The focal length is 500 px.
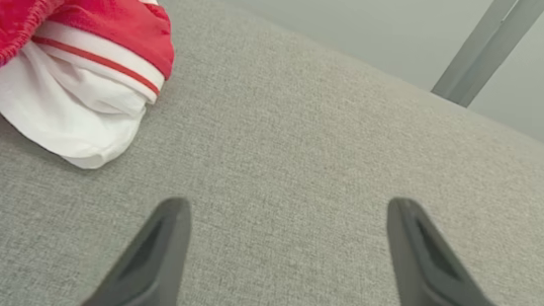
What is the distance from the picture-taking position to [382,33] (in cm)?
77.3

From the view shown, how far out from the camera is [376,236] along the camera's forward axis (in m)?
0.280

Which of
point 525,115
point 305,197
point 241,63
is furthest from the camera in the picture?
point 525,115

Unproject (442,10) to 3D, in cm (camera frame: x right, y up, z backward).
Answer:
(25.3, 21.0, -74.6)

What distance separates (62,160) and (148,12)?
0.316 feet

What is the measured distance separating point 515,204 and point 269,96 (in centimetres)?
20.2

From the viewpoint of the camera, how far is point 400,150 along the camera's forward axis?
0.363 m

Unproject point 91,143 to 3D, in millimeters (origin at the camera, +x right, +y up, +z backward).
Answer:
(-89, 5, -244)

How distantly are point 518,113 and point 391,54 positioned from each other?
0.809ft

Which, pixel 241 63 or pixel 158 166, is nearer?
pixel 158 166

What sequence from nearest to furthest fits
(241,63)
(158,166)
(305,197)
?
(158,166) < (305,197) < (241,63)

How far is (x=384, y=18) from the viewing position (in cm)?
76.0

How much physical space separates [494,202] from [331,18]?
47.7cm

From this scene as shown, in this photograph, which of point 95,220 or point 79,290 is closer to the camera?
point 79,290

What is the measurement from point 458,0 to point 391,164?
0.493 metres

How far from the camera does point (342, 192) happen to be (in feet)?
0.983

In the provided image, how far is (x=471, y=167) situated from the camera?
15.25 inches

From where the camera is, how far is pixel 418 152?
0.371 metres

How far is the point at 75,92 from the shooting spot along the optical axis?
0.253 meters

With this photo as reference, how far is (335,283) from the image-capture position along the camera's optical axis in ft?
0.802

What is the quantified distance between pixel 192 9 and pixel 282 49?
0.268 ft

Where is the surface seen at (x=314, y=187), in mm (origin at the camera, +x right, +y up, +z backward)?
(26, -21, -291)
